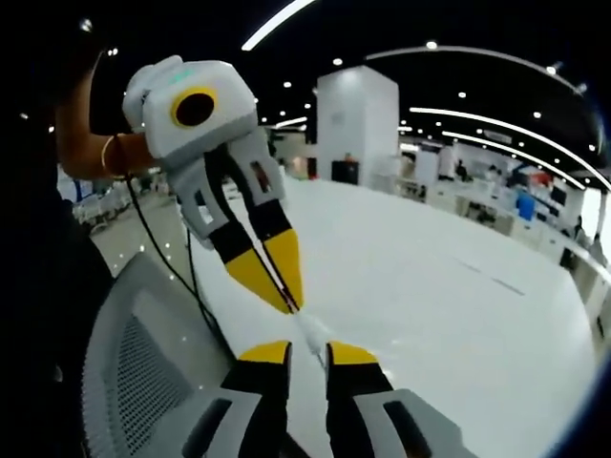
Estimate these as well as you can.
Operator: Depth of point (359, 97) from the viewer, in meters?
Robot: ~2.135 meters.
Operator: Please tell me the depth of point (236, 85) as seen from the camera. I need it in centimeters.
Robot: ~8.7 centimeters.
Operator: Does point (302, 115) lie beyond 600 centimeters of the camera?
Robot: No.
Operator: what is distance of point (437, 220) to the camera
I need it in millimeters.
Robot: ~793 millimeters.
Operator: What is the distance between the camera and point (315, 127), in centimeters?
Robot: ~304.8 centimeters.
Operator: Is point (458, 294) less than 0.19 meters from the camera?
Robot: No.
